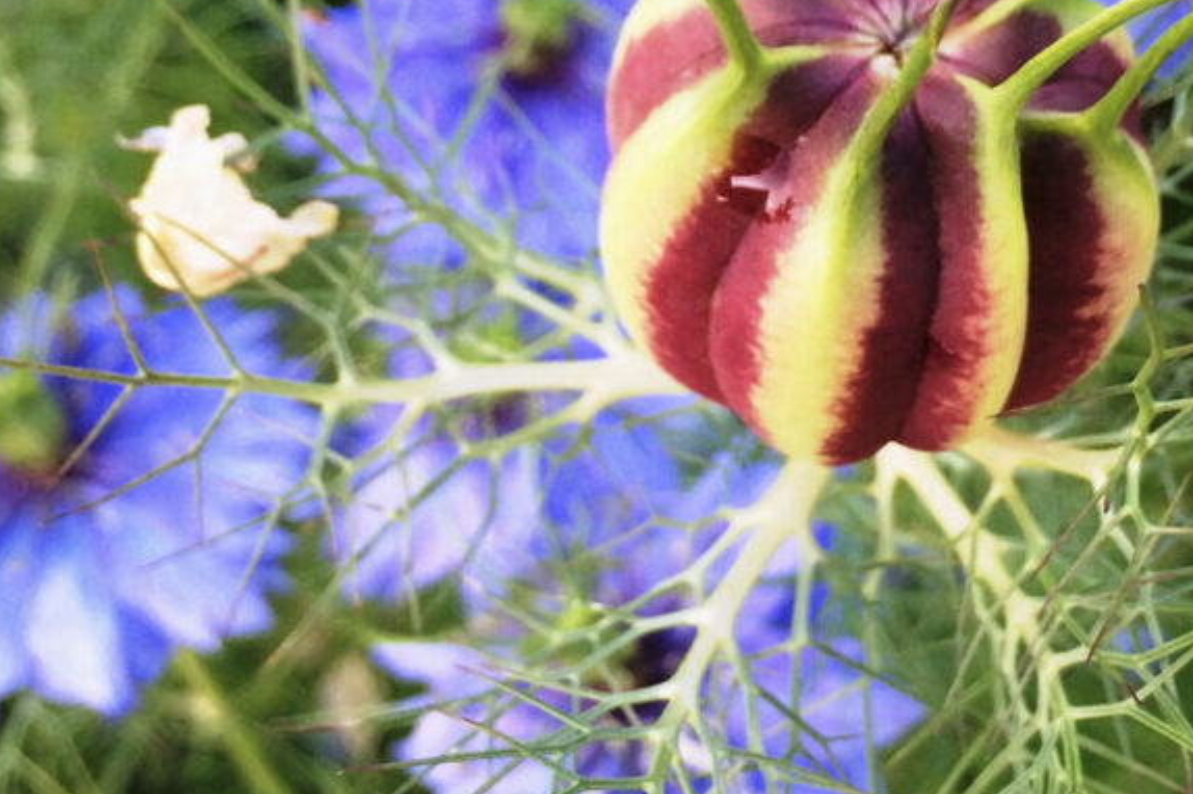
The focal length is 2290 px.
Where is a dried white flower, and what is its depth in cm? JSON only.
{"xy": [210, 213], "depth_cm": 12.2}
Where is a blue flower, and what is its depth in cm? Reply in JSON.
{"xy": [71, 514], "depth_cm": 13.4}
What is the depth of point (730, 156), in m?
0.097
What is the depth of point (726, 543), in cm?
12.0
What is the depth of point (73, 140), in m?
0.178
